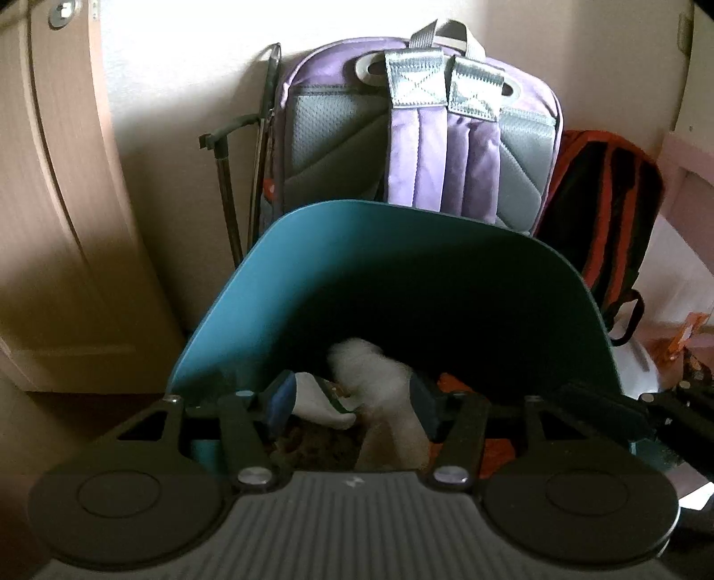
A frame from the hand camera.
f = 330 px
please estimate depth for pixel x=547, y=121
roughly 10.3 in
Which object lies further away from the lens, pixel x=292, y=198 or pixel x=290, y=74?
pixel x=292, y=198
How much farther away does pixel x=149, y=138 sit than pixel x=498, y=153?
roughly 7.6 in
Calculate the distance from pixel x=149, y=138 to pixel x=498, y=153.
roughly 21.4 in
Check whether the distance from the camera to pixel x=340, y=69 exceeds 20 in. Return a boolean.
false
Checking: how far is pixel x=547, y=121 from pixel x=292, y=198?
roughly 10.8 in
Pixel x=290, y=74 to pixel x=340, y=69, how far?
roughly 1.8 in
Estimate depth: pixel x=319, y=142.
roughly 10.9 in
